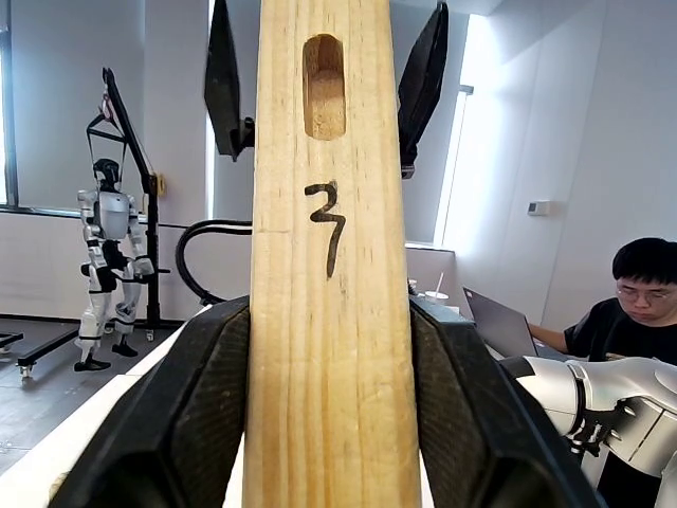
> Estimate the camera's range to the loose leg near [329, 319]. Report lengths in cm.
From where the picture was taken, the loose leg near [329, 319] is about 7.7 centimeters away.
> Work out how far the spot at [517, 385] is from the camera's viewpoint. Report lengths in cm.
The distance from the camera to the spot at [517, 385] is 6.2 centimeters.
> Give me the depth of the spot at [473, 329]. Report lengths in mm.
Along the camera's viewing axis, the spot at [473, 329] is 71 millimeters out.
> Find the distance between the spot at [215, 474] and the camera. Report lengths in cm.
The distance between the lens and the spot at [215, 474] is 6.8 centimeters.
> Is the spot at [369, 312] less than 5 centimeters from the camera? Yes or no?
No
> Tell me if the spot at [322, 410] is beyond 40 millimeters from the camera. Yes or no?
Yes
